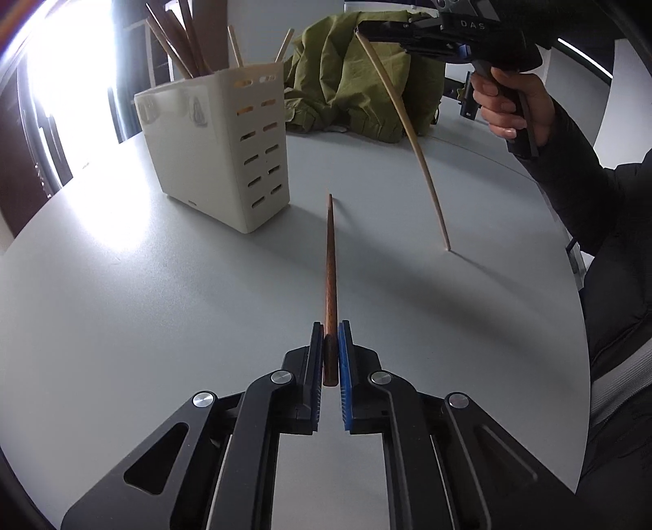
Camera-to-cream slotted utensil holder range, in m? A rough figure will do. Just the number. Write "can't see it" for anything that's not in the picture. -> 0.18
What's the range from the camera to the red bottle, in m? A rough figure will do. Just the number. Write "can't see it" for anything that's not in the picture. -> can't see it
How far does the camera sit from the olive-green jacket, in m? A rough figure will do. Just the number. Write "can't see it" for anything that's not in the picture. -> 0.41
